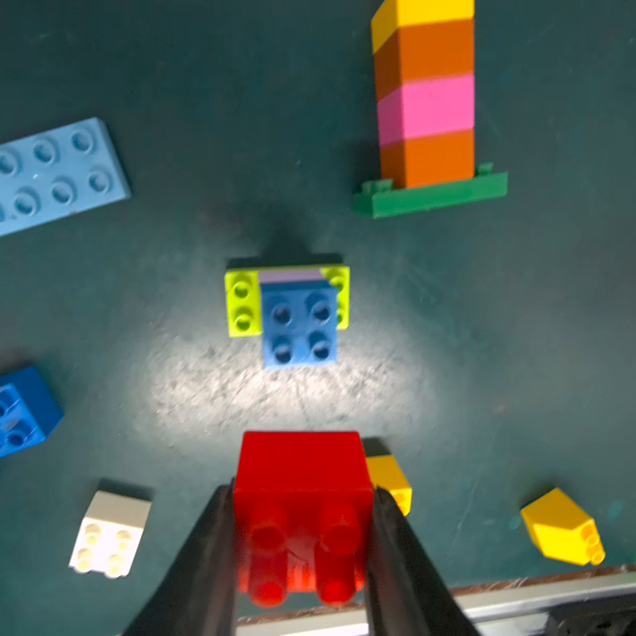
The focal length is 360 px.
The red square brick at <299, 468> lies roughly 2.4 centimeters from the fingertips.
